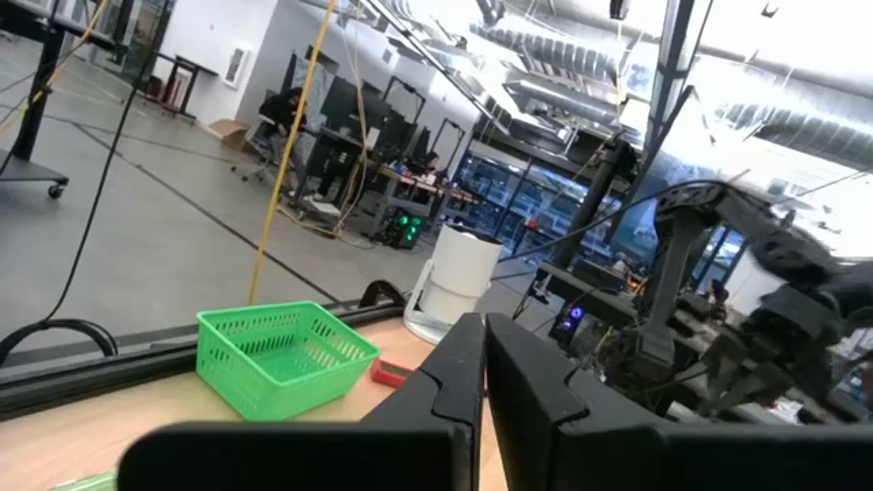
What advance is still needed to bring the fingertips level with the green bin at (283,359)?
Answer: 11.9 inches
how much do we shift the wrist sideways to center the fingers on the green bin at (283,359)
Answer: 7.0 inches to the left
